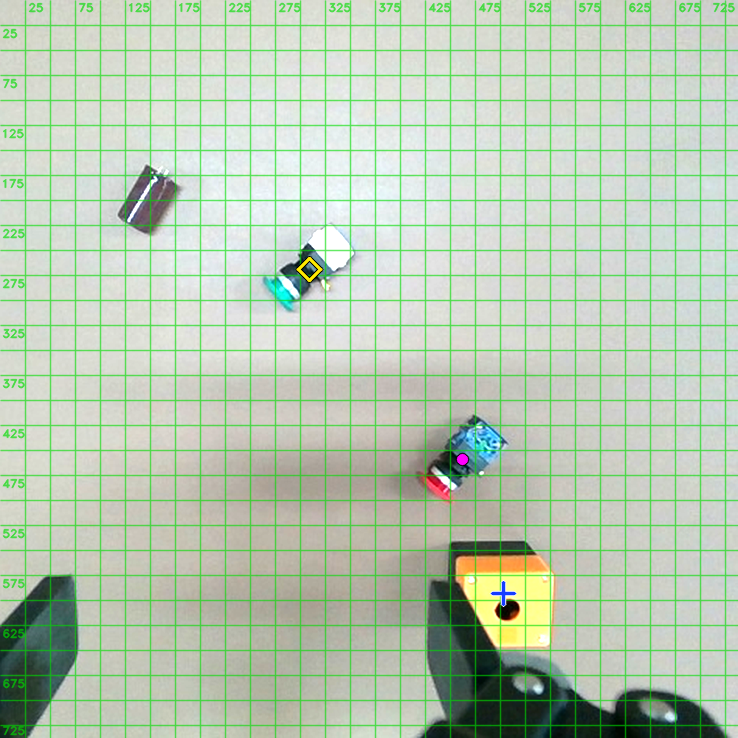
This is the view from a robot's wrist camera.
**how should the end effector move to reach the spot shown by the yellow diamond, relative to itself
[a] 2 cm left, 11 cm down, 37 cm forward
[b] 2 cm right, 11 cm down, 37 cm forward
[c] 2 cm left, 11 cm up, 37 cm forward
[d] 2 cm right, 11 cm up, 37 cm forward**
[d] 2 cm right, 11 cm up, 37 cm forward

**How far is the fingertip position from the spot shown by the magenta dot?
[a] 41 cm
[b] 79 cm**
[a] 41 cm

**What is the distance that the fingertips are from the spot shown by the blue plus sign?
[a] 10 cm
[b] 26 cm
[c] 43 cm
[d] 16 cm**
[c] 43 cm

